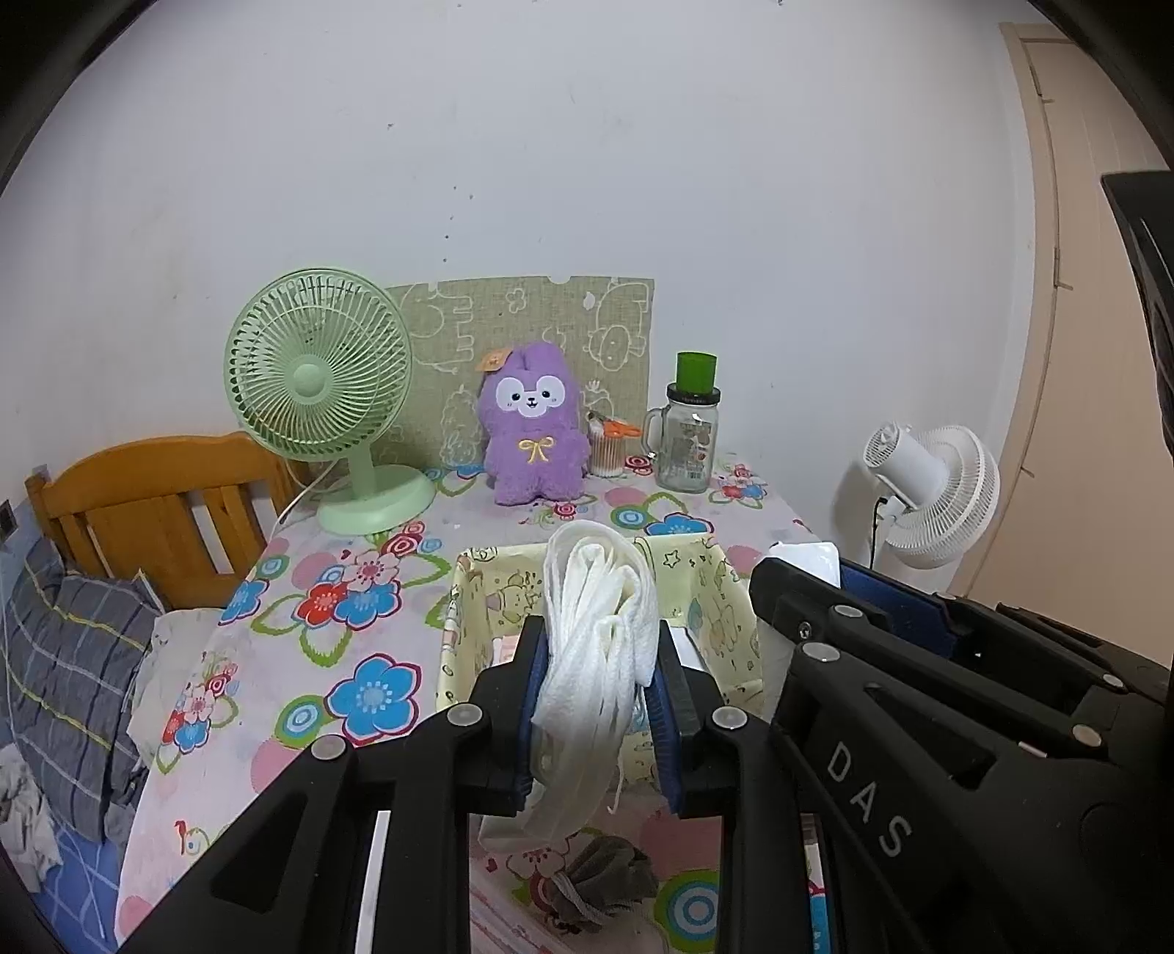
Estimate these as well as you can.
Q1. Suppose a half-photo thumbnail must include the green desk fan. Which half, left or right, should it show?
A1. left

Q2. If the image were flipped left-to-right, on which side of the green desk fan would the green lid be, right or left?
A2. left

